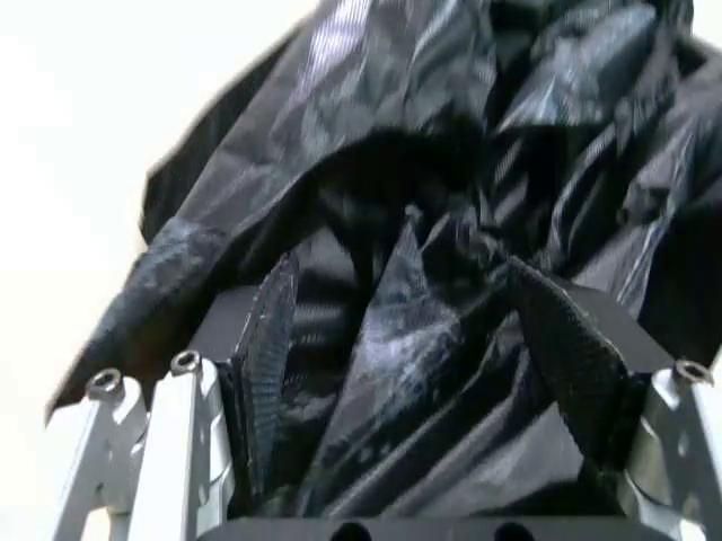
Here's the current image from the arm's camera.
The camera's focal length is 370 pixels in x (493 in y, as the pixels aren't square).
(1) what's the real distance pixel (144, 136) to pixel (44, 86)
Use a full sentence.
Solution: The Euclidean distance from pixel (144, 136) to pixel (44, 86) measures 122 mm.
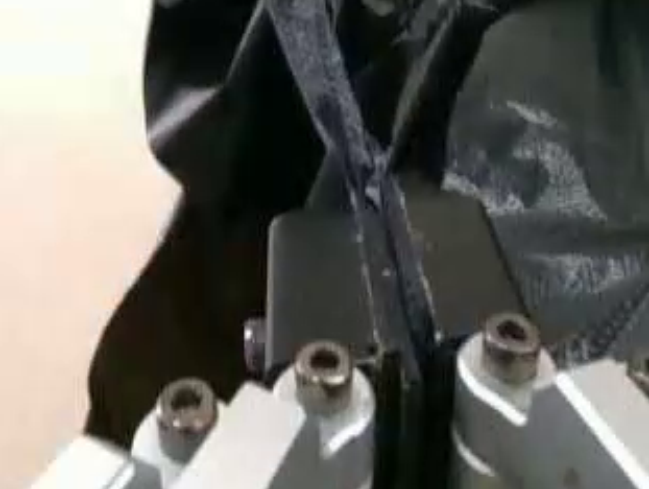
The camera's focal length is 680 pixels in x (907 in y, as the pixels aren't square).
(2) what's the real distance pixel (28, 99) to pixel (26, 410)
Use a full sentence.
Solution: The Euclidean distance from pixel (28, 99) to pixel (26, 410) measures 169 mm.
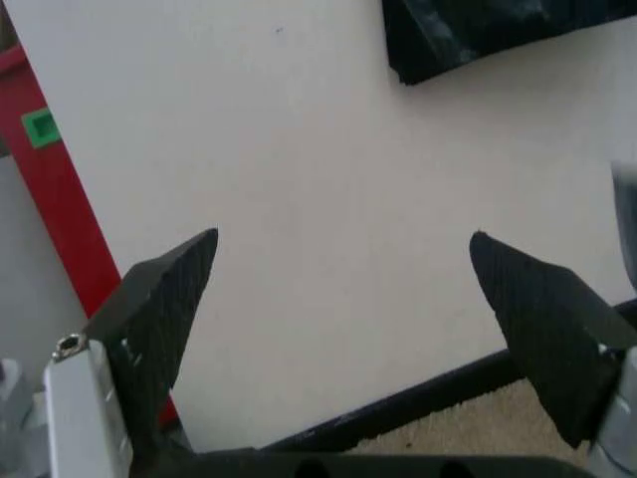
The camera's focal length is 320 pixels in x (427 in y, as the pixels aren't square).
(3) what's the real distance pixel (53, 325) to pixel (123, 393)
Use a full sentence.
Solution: The Euclidean distance from pixel (53, 325) to pixel (123, 393) measures 741 mm.
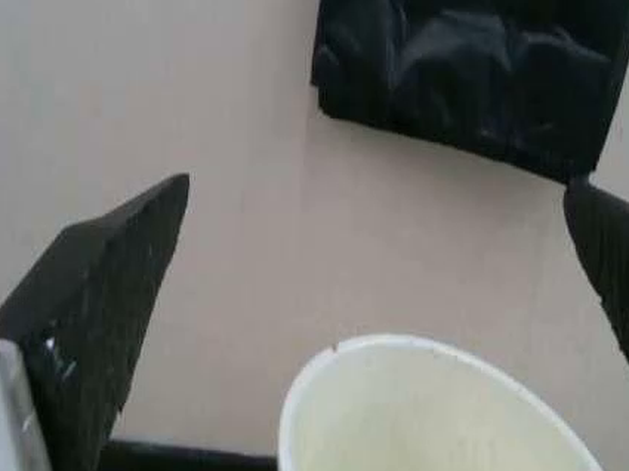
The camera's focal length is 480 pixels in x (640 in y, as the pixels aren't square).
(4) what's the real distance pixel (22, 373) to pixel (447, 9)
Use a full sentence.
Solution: The Euclidean distance from pixel (22, 373) to pixel (447, 9) measures 470 mm.
